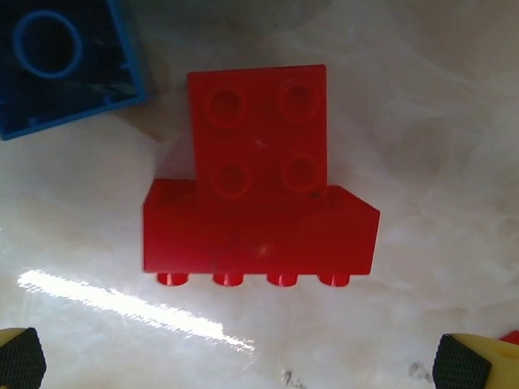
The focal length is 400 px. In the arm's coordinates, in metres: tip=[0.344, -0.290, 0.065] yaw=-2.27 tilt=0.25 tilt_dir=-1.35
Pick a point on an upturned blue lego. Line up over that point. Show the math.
Upturned blue lego: pixel (44, 48)
Going straight down, the gripper lands at: (216, 266)
Offset right in the image ≈ -0.040 m
Offset up in the image ≈ 0.067 m
Image right, in the arm's axes = (cos(yaw), sin(yaw)) = (cos(-2.27), sin(-2.27)) = (-0.644, -0.765)
Image up, in the arm's axes = (-sin(yaw), cos(yaw)) = (0.765, -0.644)
Move = offset right × image right + offset up × image up = -0.040 × (-0.644, -0.765) + 0.067 × (0.765, -0.644) = (0.077, -0.013) m
Target = tip + move = (0.344, -0.290) + (0.077, -0.013) = (0.421, -0.303) m
Length of the move = √(0.077² + (-0.013)²) = 0.078 m
Already lined up (within 0.02 m)? 0.078 ≥ 0.02, so no
